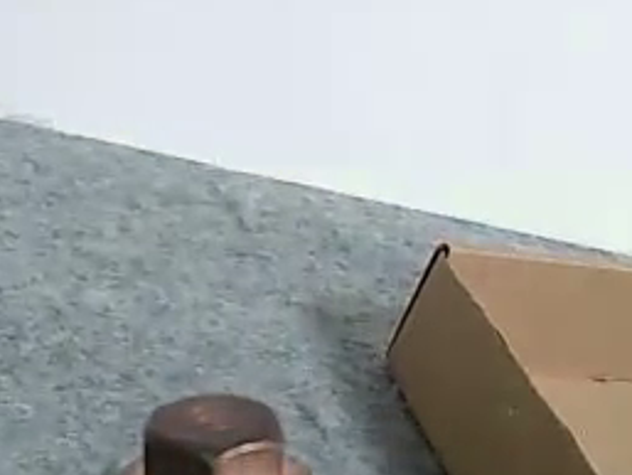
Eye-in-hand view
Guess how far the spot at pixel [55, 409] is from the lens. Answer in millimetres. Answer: Approx. 309 millimetres
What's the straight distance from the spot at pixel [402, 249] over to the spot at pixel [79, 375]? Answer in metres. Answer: Approx. 0.184 metres
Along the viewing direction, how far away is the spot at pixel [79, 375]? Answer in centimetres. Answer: Approx. 32.6 centimetres
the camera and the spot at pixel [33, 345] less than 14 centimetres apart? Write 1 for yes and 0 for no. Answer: 0
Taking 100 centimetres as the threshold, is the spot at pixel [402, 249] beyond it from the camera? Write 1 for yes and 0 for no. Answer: 0
